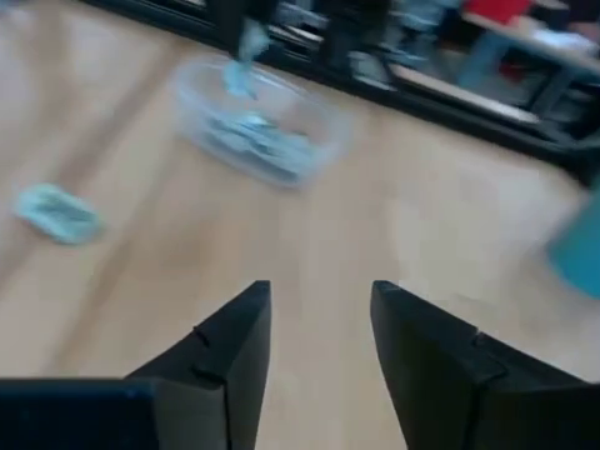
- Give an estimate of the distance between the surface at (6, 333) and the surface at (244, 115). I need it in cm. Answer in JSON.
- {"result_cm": 23.3}
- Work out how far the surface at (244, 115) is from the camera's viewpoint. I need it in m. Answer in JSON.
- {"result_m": 0.342}
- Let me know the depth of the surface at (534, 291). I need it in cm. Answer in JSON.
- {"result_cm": 36.2}
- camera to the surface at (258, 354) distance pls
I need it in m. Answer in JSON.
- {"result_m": 0.082}
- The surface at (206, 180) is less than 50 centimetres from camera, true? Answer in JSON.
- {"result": true}
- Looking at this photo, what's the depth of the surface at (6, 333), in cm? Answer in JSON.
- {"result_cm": 18.5}
